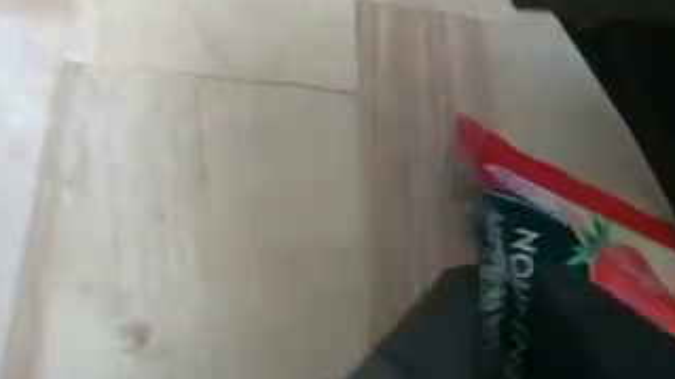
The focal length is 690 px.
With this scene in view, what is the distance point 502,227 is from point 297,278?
31mm

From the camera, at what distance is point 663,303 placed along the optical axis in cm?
10.1

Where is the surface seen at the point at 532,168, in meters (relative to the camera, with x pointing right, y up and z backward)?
(0.034, 0.004, -0.115)

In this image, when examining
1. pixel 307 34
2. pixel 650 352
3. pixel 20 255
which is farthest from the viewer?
pixel 307 34

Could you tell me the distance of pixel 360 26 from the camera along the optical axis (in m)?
0.122

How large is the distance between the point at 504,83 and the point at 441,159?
22 mm

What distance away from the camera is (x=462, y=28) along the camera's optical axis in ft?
0.418

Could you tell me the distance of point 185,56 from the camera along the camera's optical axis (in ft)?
0.366

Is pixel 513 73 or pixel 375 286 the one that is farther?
pixel 513 73

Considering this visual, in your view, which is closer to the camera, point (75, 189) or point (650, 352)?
point (650, 352)

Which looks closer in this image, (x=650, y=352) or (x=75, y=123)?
(x=650, y=352)

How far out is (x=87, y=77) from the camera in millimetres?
106

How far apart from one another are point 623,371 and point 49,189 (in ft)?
0.252

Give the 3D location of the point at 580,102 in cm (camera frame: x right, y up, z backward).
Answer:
(4.7, 1.7, -12.8)

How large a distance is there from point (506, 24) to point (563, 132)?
0.025 meters

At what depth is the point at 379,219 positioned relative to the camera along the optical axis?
0.108 meters

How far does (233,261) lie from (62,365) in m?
0.024

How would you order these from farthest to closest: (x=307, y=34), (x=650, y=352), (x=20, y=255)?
1. (x=307, y=34)
2. (x=20, y=255)
3. (x=650, y=352)

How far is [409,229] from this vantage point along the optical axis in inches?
4.28

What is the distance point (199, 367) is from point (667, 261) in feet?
0.242

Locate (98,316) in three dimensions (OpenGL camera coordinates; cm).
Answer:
(-3.0, -1.6, -9.4)

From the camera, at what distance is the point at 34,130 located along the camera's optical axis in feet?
0.333

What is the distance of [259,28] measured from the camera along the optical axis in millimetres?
117
